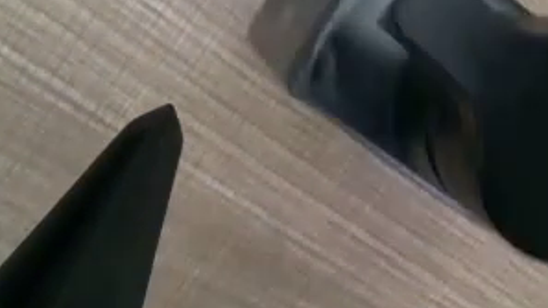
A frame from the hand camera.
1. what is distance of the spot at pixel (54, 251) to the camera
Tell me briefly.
88 mm, roughly.
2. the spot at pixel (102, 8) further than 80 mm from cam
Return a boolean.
True
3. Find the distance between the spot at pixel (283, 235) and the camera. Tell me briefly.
Estimated at 215 mm.
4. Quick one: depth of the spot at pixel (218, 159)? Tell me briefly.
206 mm, roughly.
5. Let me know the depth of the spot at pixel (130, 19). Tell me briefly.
192 mm.
